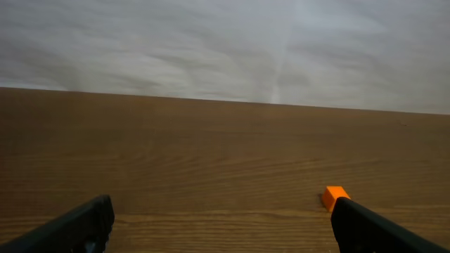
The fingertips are 17.8 cm off the table.
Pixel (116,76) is 4.9 cm above the table.
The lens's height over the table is 25.6 cm.
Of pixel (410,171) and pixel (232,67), pixel (410,171) is lower.
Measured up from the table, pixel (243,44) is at 15.8 cm.
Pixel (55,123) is 0.0 cm above the table.
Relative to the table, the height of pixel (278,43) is 17.2 cm.
